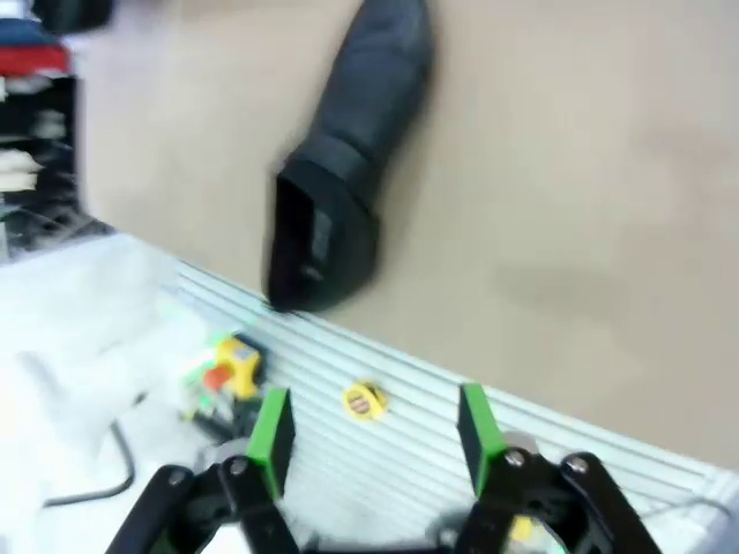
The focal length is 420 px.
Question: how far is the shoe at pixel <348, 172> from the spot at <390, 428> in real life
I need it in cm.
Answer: 44.6

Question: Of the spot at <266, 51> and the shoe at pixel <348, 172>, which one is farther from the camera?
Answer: spot at <266, 51>

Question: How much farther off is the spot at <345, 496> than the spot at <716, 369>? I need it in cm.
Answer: 48.6

